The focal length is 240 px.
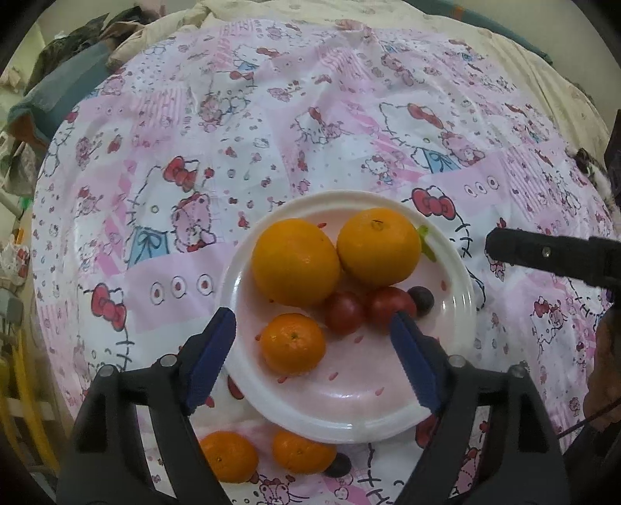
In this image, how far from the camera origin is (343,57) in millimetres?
315

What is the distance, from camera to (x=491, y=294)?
0.172m

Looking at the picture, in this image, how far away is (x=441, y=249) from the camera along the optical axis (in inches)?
7.20

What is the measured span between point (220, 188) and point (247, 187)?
0.027 metres

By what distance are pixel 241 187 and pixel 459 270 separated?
0.678 ft

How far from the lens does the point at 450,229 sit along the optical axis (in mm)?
198

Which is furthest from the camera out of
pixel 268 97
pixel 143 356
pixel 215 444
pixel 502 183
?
pixel 268 97

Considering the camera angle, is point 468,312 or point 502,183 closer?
point 468,312

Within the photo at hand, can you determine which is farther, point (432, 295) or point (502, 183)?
point (502, 183)

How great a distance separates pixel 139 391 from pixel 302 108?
0.991 feet

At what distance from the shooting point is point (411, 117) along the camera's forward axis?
0.268 m

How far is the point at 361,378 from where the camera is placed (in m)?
0.157

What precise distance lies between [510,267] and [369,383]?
196 mm

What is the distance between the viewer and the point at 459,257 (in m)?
0.173

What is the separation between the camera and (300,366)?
0.459ft

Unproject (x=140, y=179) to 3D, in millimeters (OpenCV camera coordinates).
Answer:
(-205, -84, 224)

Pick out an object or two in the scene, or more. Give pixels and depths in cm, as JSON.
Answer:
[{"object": "small orange", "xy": [292, 343], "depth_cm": 13.8}, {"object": "dark grape", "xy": [421, 298], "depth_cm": 17.0}, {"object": "pink cartoon-print cloth", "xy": [271, 128], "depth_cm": 24.1}]

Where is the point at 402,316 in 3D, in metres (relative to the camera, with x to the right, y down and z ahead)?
(0.043, 0.032, 0.106)
